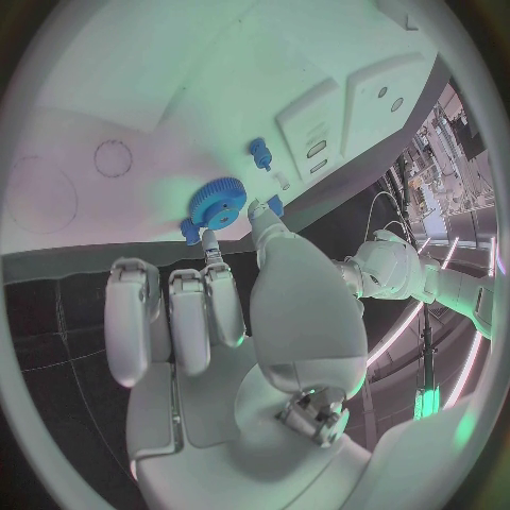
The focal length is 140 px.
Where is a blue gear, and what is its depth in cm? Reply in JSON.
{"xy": [215, 206], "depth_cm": 12.7}
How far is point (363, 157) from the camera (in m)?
0.194
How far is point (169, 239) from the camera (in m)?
0.168
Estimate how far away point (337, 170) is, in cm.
20.7
